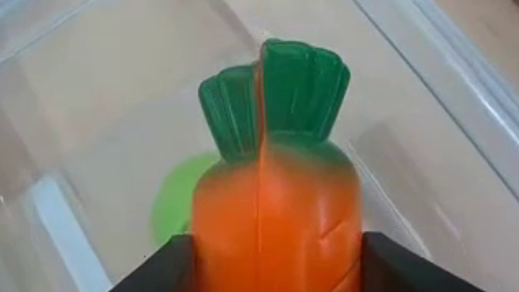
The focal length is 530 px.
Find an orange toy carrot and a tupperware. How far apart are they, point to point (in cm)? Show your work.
Orange toy carrot: at (277, 219), depth: about 9.4 cm
Tupperware: at (7, 140), depth: about 22.2 cm
Offset in the image plane: about 10.3 cm
Depth offset = 22.2 - 9.4 = 12.8 cm
Straight-line distance = sqrt(offset in the image plane^2 + depth offset^2) = sqrt(10.3^2 + 12.8^2) = 16.4 cm
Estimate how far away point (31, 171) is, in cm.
21.6
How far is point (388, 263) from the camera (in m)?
0.09
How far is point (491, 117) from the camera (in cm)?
12.4
